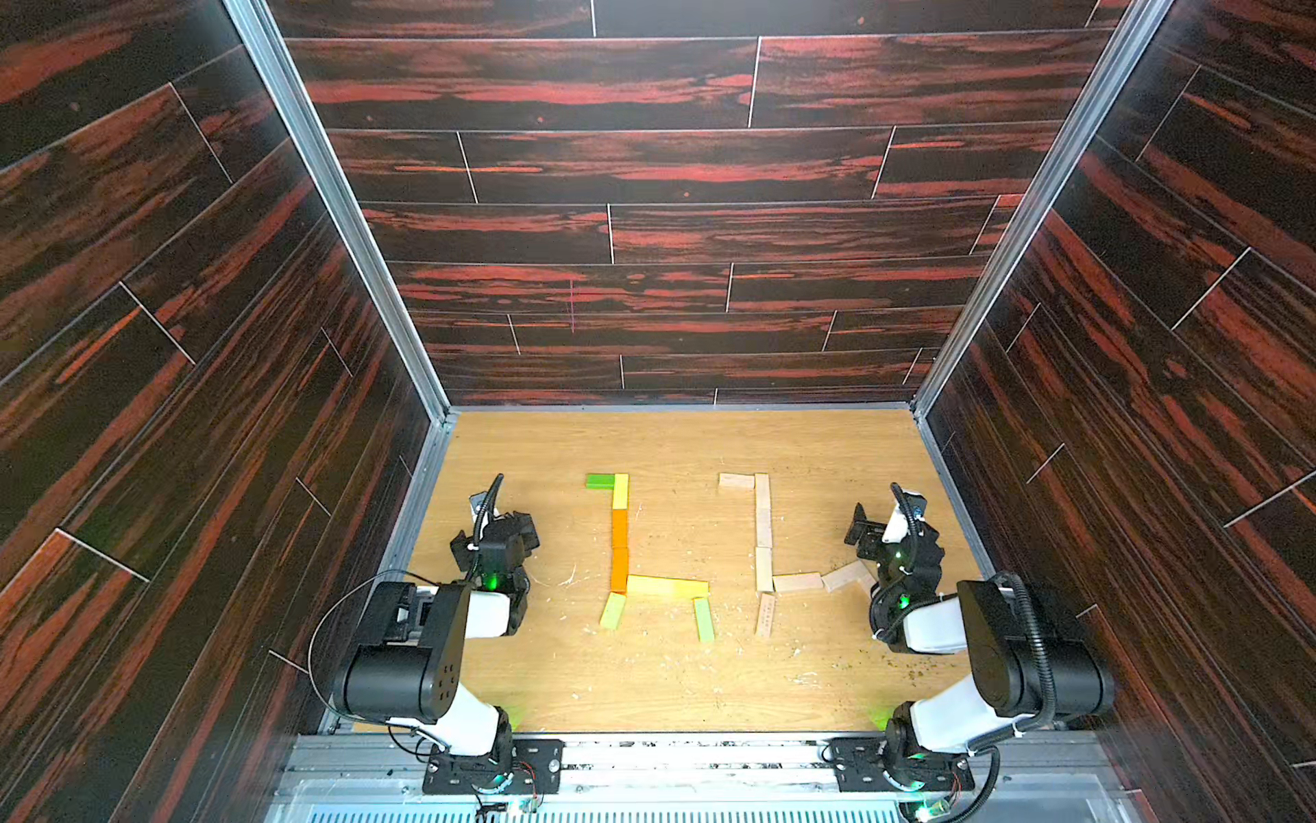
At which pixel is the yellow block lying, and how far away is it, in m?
(638, 587), 0.924 m
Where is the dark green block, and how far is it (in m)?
(595, 482), 1.083 m
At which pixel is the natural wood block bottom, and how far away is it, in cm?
(767, 608), 89.5 cm
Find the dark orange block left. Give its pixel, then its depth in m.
(619, 519), 1.018 m
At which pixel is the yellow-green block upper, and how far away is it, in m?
(621, 485), 1.054 m
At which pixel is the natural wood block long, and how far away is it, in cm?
(763, 540), 97.8 cm
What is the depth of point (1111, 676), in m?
0.451
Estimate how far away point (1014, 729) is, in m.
0.501
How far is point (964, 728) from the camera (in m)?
0.558
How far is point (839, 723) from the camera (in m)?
0.791
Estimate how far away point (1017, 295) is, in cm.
93.1
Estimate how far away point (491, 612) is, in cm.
64.9
